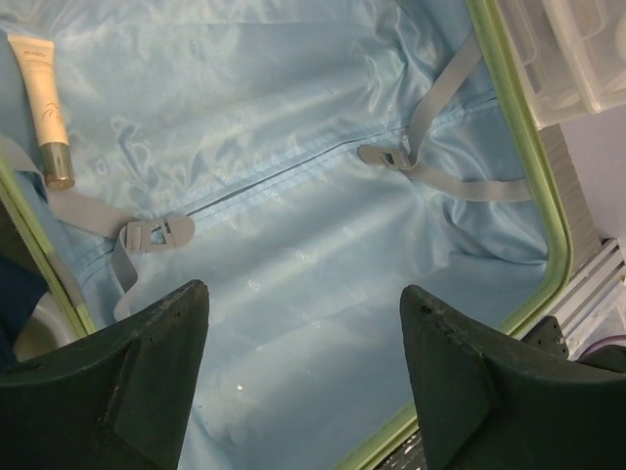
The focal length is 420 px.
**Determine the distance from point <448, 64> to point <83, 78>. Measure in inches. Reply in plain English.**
The 3D distance between point <448, 64> and point <83, 78> comes to 13.5 inches.

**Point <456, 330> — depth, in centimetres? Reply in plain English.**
From the lens, point <456, 330> is about 9.5 centimetres away.

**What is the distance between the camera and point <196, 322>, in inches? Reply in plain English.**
Point <196, 322> is at a depth of 5.2 inches.

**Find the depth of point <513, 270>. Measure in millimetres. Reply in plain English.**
Along the camera's viewing axis, point <513, 270> is 460 millimetres out.

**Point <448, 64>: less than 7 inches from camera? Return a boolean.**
false

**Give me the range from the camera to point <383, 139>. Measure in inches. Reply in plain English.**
The z-distance from the camera to point <383, 139> is 18.1 inches.

